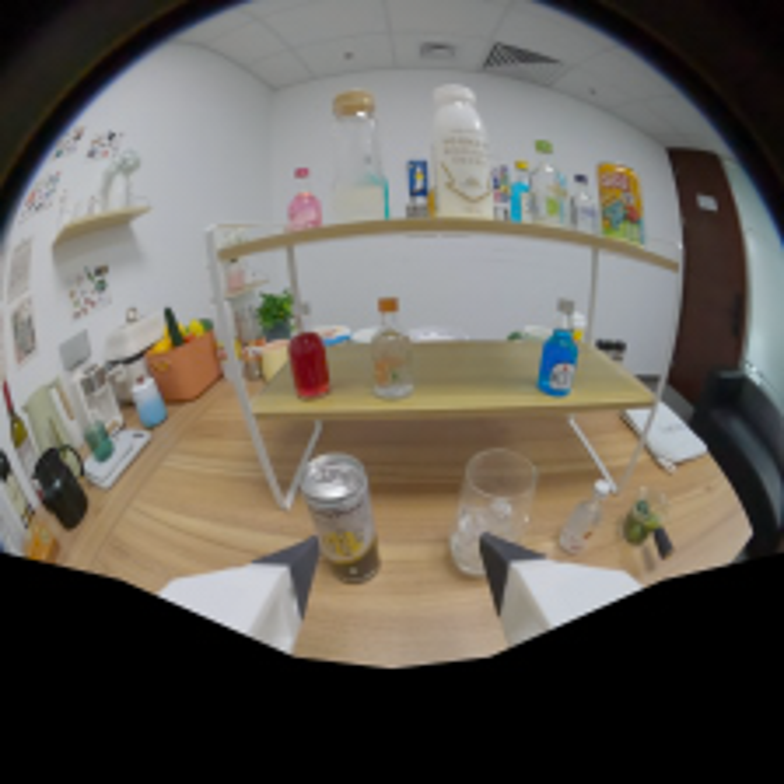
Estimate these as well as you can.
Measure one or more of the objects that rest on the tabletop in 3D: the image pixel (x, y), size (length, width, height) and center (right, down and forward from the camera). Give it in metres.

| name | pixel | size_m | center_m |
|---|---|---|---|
| silver beverage can | [334, 488] | [0.052, 0.048, 0.144] | [-0.041, 0.132, 0.260] |
| clear drinking glass | [498, 488] | [0.072, 0.064, 0.136] | [0.093, 0.127, 0.262] |

